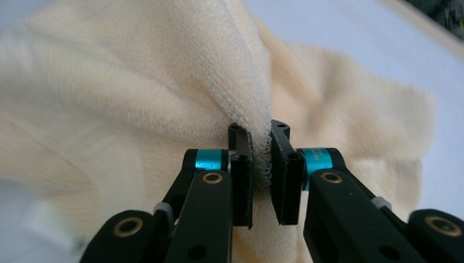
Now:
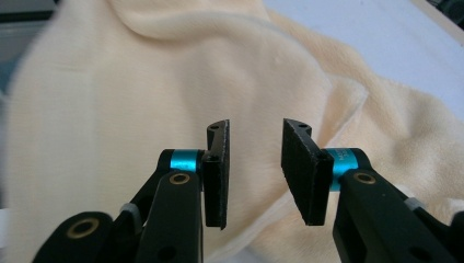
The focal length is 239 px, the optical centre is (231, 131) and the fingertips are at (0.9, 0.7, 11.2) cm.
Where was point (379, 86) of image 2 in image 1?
[288, 53]
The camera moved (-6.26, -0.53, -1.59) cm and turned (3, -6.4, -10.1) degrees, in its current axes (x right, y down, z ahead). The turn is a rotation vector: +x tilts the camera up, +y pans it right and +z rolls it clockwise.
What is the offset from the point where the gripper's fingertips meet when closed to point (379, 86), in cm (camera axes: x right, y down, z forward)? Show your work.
Same point in image 1: (288, 53)
Lens distortion: small
With the camera's turn undone = (288, 53) rotated by (-3, 6.4, 10.1) degrees = (328, 78)
Parallax in x = 328 - 379 = -51 px
Pixels from centre = 328 - 231 = 97 px
Depth = (focal length · move right - pixels from centre · move ahead) / parallax = (239 · (-6.26) - 97 · (-1.59)) / (-51) = (-1496.14 - (-154.23)) / (-51) = -1341.91 / (-51) = 26.3 cm
Right of the camera = (x - centre x) · depth / focal length = (379 - 231) · 26.3 / 239 = 16.3 cm
Down from the camera = (y - centre y) · depth / focal length = (86 - 131) · 26.3 / 239 = -5.0 cm
Offset = (right, down, depth) - fingertips = (16.3, -5.0, 26.3) - (0.9, 0.7, 11.2) = (15.4, -5.7, 15.1) cm
Would the fingertips close on that exact spot? no
